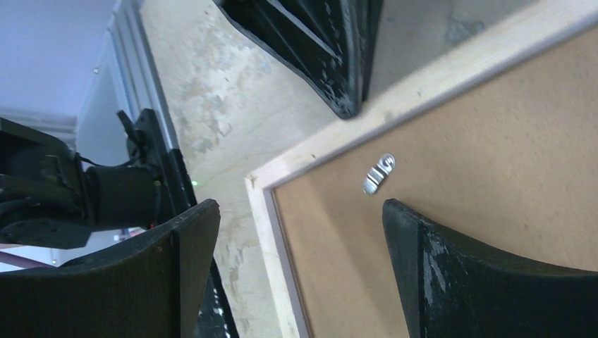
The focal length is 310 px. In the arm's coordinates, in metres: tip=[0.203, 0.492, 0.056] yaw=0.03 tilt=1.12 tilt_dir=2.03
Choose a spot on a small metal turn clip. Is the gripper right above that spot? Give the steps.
Small metal turn clip: pixel (379, 172)
Going straight down, the gripper lands at: (338, 203)
Error right in the image ≈ 0.025 m
Error up in the image ≈ 0.016 m
Image right, in the arm's axes = (cos(yaw), sin(yaw)) = (cos(0.03), sin(0.03)) = (1.000, 0.030)
Image up, in the arm's axes = (-sin(yaw), cos(yaw)) = (-0.030, 1.000)
Move = error right * image right + error up * image up = 0.025 * (1.000, 0.030) + 0.016 * (-0.030, 1.000) = (0.025, 0.017) m
Goal = tip + move = (0.203, 0.492) + (0.025, 0.017) = (0.228, 0.509) m
Length of the move = sqrt(0.025^2 + 0.017^2) = 0.030 m
Lined up (within 0.02 m)? 0.030 >= 0.02, so no
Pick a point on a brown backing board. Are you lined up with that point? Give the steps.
Brown backing board: pixel (495, 172)
Going straight down, the gripper lands at: (338, 203)
Error right in the image ≈ 0.077 m
Error up in the image ≈ 0.014 m
Image right, in the arm's axes = (cos(yaw), sin(yaw)) = (cos(0.03), sin(0.03)) = (1.000, 0.030)
Image up, in the arm's axes = (-sin(yaw), cos(yaw)) = (-0.030, 1.000)
Move = error right * image right + error up * image up = 0.077 * (1.000, 0.030) + 0.014 * (-0.030, 1.000) = (0.077, 0.016) m
Goal = tip + move = (0.203, 0.492) + (0.077, 0.016) = (0.280, 0.508) m
Length of the move = sqrt(0.077^2 + 0.016^2) = 0.079 m
Lined up (within 0.02 m)? 0.079 >= 0.02, so no
